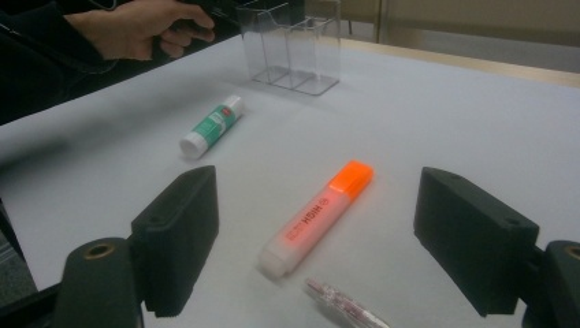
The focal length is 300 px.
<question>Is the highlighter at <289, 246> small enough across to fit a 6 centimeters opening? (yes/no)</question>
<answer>Yes.</answer>
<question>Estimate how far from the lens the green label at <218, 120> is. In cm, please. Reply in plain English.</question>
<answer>The green label at <218, 120> lies at roughly 32.5 centimeters from the camera.</answer>
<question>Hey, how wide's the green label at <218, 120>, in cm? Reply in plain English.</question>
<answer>A gripper closing on the green label at <218, 120> needs an opening of about 2.3 centimeters.</answer>
